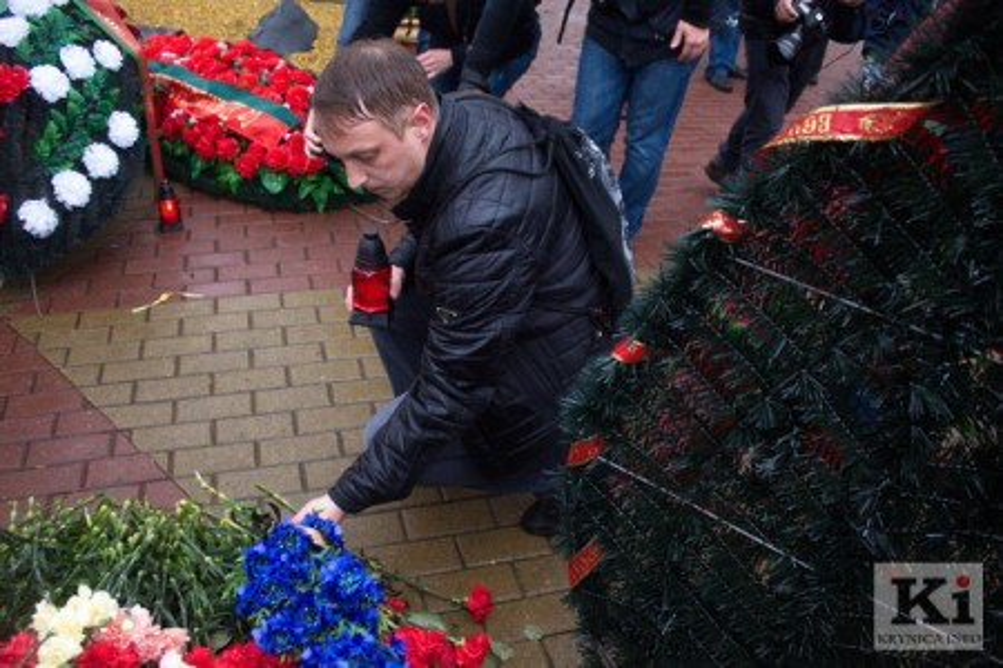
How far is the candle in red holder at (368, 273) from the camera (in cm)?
248.4
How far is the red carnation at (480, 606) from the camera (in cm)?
226.4
